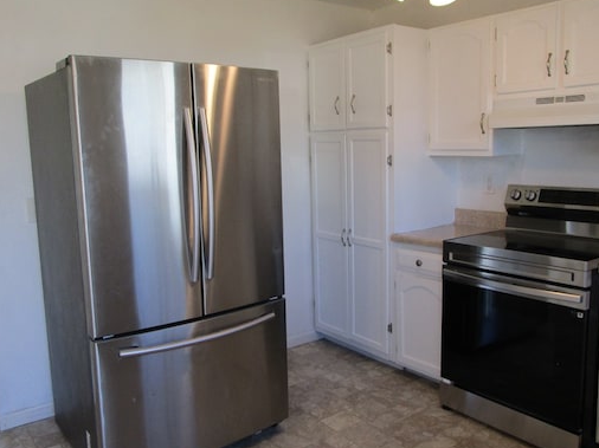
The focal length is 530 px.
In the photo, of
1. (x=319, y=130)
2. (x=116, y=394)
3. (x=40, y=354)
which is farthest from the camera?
(x=319, y=130)

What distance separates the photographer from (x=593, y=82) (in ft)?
8.16

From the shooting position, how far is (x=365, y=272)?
346cm

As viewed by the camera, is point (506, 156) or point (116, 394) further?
point (506, 156)

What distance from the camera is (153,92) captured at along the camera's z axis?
2.21 metres

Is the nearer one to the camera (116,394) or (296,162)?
(116,394)

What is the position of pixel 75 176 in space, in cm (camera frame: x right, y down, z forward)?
(-89, -19, 216)

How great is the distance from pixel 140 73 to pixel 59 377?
1605 mm

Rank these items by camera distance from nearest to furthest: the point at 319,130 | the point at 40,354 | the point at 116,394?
the point at 116,394
the point at 40,354
the point at 319,130

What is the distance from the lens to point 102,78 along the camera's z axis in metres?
2.11

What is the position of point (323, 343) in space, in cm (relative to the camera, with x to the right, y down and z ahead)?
(18, 89, 397)

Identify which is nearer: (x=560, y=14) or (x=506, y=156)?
(x=560, y=14)

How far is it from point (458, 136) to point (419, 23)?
107cm

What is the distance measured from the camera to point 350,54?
336 centimetres

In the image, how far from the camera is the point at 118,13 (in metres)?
3.04

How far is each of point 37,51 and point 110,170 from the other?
1.15m

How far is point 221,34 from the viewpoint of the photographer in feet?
11.2

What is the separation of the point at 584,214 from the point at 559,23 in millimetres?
995

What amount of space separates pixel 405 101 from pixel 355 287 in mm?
1253

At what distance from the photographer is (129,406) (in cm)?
228

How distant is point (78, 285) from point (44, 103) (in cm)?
86

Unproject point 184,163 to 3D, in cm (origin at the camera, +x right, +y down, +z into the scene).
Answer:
(-49, -26, 229)

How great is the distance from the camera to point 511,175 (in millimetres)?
3230
